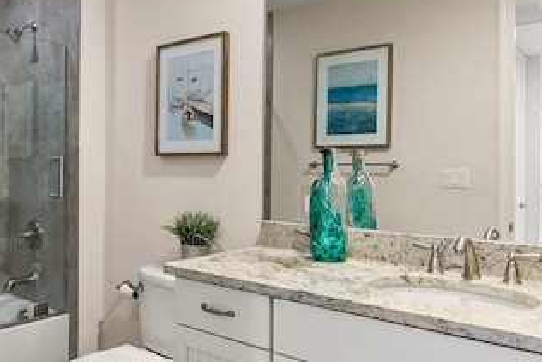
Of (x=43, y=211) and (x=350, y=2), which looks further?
(x=43, y=211)

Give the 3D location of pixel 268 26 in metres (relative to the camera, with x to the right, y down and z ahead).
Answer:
(-0.02, -0.62, 2.10)

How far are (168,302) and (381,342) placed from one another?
3.72 feet

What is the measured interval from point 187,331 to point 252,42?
1.18m

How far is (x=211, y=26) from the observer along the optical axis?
227 centimetres

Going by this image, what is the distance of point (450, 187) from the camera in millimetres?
1756

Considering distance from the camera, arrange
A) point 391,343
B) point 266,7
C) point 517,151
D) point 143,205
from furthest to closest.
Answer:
point 143,205 → point 266,7 → point 517,151 → point 391,343

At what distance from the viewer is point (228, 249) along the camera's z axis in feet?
7.32

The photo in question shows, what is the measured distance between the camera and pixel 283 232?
6.78ft

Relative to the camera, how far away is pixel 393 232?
184cm

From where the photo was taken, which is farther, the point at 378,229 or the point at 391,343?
the point at 378,229

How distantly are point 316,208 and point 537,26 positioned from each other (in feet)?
2.83

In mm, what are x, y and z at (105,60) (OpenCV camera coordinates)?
(-891, -642, 2710)

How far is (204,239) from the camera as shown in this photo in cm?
223

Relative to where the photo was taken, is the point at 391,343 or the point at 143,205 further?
the point at 143,205

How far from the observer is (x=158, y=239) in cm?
250

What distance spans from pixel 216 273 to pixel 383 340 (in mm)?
526

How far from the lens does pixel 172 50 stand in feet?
7.89

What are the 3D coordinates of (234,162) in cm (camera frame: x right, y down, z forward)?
(-16, -8, 222)

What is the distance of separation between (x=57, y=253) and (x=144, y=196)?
617 millimetres

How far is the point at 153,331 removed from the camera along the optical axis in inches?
86.6

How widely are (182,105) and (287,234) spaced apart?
79 cm

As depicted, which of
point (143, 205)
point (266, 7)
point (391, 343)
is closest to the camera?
point (391, 343)
